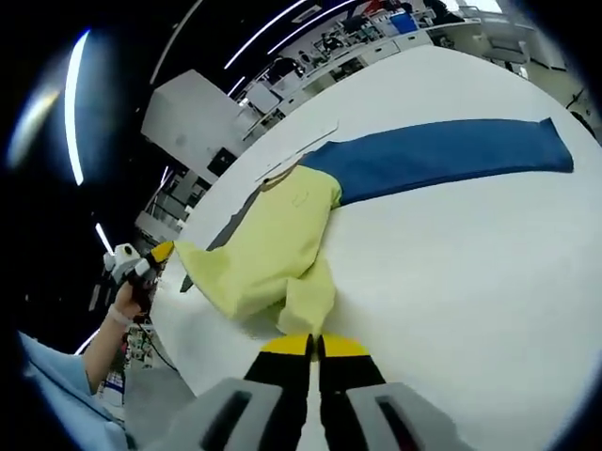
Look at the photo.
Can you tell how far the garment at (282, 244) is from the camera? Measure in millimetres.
259
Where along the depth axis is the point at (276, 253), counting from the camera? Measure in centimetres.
25.2
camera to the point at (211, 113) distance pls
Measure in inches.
89.6
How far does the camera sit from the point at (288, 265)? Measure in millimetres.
216
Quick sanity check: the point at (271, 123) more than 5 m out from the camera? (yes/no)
no
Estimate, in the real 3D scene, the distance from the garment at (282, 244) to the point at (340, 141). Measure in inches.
8.8
